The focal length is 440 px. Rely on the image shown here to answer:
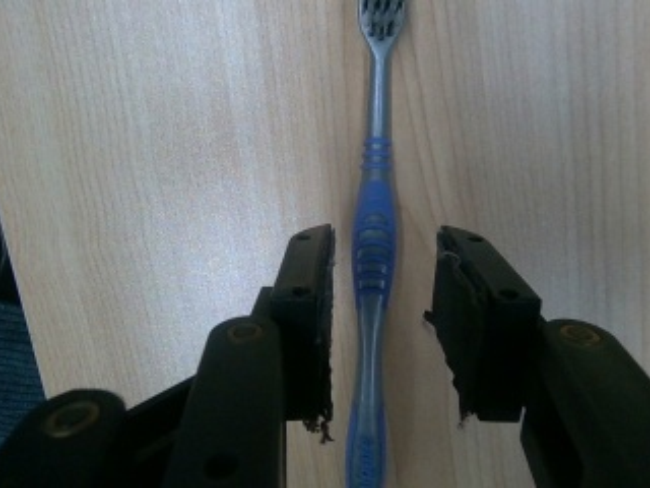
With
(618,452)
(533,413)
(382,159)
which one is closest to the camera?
(618,452)

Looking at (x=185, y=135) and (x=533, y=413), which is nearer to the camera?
(x=533, y=413)

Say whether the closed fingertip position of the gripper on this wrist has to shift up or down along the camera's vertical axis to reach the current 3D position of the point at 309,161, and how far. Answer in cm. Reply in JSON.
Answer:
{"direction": "up", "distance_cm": 3.4}

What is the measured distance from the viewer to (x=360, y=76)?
130mm

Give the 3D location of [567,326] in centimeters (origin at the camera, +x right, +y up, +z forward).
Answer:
(4.0, -1.4, 7.2)

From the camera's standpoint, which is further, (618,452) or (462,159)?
(462,159)

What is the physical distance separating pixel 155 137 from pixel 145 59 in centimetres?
2.2

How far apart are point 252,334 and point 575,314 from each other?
11.5cm

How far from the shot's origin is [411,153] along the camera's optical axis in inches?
5.26

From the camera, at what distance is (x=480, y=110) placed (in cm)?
13.0

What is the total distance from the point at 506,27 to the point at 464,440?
133mm

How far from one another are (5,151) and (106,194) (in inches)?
1.32

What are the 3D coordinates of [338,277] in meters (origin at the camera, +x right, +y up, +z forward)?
(0.004, -0.011, 0.142)

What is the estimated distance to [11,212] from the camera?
0.143m

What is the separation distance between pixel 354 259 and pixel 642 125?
0.314 ft

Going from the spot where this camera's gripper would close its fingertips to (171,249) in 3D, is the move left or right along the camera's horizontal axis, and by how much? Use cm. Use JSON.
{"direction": "left", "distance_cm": 6.2}

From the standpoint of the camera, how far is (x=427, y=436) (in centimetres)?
15.1

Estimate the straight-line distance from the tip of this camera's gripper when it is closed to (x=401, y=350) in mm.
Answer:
45

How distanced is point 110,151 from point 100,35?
0.034 m

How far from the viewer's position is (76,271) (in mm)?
146

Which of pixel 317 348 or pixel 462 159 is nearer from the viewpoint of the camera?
pixel 317 348

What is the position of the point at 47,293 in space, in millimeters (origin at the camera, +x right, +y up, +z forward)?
(-91, -16, 147)

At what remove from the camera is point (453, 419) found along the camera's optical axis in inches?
5.86

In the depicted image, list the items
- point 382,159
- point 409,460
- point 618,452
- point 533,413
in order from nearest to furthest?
point 618,452 < point 533,413 < point 382,159 < point 409,460

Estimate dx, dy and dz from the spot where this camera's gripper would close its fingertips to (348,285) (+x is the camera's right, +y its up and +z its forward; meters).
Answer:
(-0.005, -0.005, 0.030)

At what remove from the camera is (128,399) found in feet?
0.503

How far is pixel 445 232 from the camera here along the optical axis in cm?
10.4
